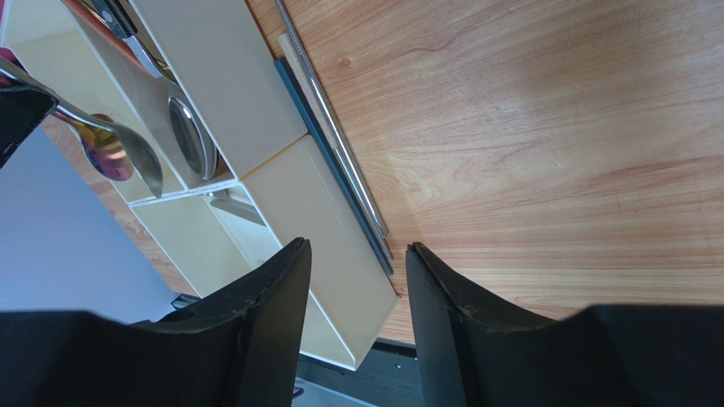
How far left/right must the TCP travel to sit in line with the utensil @ (194, 140) (mm)? No need to be exact. Digits only. Use signs: + is left.
109
